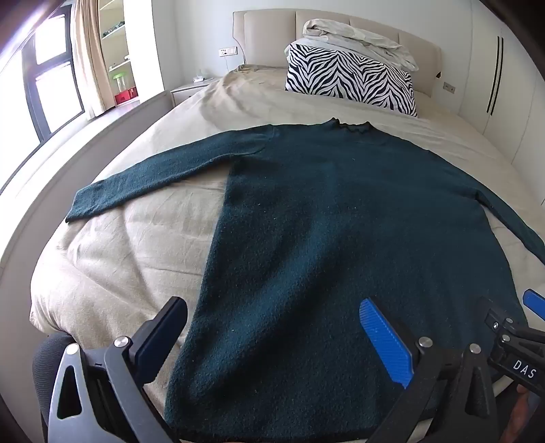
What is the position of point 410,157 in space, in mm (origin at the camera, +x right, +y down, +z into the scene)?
(295, -166, 355)

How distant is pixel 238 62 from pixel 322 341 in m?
2.145

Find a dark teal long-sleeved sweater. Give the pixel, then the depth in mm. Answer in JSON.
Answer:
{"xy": [324, 222], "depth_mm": 239}

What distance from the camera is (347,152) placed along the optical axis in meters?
0.347

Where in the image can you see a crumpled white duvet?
[361,37]

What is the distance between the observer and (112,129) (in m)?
0.919

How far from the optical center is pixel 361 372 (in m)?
0.135

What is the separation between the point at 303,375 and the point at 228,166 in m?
0.291

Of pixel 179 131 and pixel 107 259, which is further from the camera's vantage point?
pixel 179 131

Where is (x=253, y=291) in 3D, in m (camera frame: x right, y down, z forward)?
(-0.017, 0.051, 0.185)

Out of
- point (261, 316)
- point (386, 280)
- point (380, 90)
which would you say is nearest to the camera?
point (261, 316)

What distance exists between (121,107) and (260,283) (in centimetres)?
210.0

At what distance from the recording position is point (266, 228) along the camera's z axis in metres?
0.230

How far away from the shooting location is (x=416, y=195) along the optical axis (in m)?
0.277

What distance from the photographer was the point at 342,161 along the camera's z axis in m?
0.323

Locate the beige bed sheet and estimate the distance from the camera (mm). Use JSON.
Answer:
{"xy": [136, 245], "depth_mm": 223}

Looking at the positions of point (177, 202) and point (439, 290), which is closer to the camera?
point (439, 290)

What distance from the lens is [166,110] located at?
1.415 metres

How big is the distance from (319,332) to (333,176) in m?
0.222

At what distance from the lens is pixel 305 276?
0.633 ft

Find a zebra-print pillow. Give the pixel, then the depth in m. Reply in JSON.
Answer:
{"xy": [350, 78], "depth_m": 0.639}
